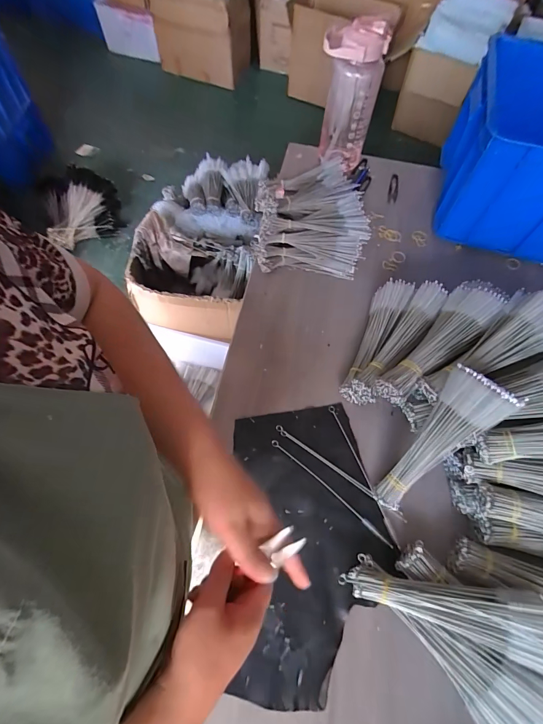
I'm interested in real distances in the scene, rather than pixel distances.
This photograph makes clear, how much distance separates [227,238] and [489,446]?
102.0 centimetres

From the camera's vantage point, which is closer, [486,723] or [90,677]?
[90,677]

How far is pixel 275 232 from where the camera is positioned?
0.73m

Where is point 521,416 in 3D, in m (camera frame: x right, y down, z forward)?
(0.348, 0.076, 0.490)

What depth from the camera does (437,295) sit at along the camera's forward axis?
609 millimetres

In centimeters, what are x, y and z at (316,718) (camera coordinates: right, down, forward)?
(5.6, 44.7, 44.0)

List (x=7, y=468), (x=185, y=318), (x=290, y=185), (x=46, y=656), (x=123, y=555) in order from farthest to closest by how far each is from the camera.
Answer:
1. (x=185, y=318)
2. (x=290, y=185)
3. (x=123, y=555)
4. (x=7, y=468)
5. (x=46, y=656)

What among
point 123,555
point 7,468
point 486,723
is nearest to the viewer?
point 7,468

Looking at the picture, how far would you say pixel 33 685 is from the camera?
12.2cm

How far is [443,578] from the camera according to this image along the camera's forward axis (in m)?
0.48

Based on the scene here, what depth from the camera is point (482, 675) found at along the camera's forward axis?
420mm

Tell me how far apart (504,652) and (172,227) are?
132.7 cm

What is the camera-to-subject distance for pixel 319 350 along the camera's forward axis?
0.68m

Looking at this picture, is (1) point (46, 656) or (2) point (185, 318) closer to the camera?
(1) point (46, 656)

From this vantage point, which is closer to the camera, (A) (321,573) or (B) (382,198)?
(A) (321,573)

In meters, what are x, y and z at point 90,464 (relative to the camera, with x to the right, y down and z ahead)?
(-0.095, 0.054, 0.185)

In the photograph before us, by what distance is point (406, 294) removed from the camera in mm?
648

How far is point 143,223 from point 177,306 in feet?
1.00

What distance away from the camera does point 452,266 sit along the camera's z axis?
0.81 m

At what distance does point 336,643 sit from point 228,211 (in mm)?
1149

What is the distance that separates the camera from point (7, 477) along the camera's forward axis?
15.0 cm

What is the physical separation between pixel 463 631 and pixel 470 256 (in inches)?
28.39

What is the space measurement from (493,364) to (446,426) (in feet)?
0.43
